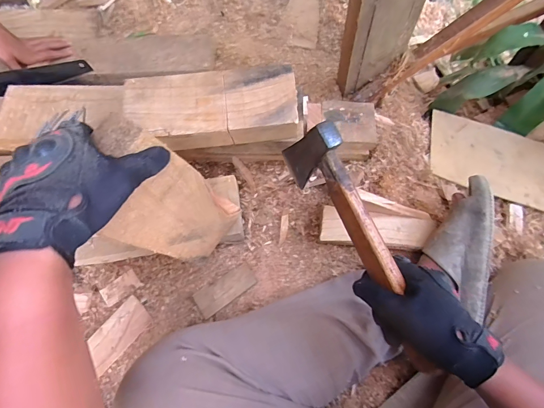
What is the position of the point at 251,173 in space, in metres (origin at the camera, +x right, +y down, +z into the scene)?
(-0.041, -0.063, 0.669)

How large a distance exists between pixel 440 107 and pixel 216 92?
0.566 m

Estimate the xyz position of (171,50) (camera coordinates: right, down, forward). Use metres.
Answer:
(-0.228, -0.348, 0.756)

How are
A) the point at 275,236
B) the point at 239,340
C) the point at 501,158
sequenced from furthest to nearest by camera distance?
1. the point at 501,158
2. the point at 275,236
3. the point at 239,340

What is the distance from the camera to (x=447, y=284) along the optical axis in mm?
367

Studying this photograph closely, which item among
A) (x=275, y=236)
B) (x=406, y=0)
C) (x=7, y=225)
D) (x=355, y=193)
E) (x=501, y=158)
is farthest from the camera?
(x=501, y=158)

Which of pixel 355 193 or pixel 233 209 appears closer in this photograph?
pixel 355 193

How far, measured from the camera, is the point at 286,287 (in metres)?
0.595

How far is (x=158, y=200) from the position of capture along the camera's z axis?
39.7 centimetres

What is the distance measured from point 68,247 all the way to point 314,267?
425 mm

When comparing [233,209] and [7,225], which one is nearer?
[7,225]

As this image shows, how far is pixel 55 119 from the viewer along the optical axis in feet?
2.030

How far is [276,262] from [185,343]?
23.2 cm

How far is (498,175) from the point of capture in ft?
2.330

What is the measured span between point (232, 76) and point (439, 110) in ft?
1.770

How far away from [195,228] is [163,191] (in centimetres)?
11.0

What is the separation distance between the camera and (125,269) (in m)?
0.620

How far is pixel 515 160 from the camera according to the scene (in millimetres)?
732

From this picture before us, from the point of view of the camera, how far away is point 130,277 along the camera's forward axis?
24.26 inches

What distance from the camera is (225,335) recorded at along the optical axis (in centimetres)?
44.8

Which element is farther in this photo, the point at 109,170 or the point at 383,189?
the point at 383,189

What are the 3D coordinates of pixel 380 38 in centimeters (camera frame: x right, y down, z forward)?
(18.5, -28.1, 55.5)

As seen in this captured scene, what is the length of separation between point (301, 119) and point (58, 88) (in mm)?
471
